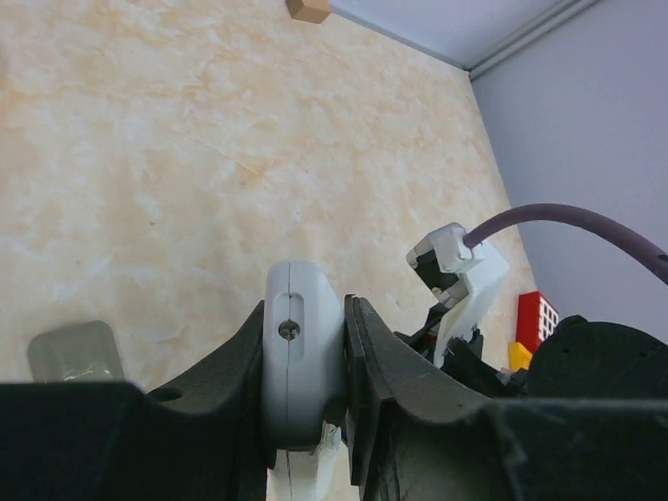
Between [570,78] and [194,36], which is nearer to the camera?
[194,36]

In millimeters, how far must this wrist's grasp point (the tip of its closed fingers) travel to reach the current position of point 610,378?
120

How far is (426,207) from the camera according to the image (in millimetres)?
620

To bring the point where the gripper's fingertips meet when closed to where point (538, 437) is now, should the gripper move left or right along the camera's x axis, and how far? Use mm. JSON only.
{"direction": "right", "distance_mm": 22}

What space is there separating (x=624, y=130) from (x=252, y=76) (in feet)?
1.990

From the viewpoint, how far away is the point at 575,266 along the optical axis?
2.580ft

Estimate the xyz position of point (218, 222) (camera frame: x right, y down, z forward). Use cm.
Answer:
(-10.1, -2.4, 39.0)

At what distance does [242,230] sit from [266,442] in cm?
31.8

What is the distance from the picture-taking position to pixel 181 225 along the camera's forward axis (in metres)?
0.365

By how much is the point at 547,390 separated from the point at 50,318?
287 mm

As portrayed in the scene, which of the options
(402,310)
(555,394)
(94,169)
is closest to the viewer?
(555,394)

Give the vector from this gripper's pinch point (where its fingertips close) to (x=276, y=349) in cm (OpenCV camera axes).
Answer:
(-0.7, 0.3, -4.6)

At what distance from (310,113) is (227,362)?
1.514 feet

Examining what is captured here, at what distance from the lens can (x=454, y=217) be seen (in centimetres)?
66.4

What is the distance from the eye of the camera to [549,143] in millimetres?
813

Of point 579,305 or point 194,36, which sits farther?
point 579,305

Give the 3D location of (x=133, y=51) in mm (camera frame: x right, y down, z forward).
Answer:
(-175, -173, 383)

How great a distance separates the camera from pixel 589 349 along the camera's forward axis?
186mm

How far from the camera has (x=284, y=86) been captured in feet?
1.643

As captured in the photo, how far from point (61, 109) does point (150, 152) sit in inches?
2.77

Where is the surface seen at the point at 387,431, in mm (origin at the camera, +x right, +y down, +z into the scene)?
(9, 32, 79)

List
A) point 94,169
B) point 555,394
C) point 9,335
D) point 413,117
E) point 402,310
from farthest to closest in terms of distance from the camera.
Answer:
point 413,117 > point 402,310 > point 94,169 > point 9,335 > point 555,394

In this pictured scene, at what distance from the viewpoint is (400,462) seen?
69 millimetres

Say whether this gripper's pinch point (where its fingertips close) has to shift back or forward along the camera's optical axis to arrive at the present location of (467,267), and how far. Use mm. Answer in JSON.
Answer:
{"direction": "forward", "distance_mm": 101}

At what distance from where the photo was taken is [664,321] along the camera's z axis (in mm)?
700

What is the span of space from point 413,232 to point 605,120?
0.425 m
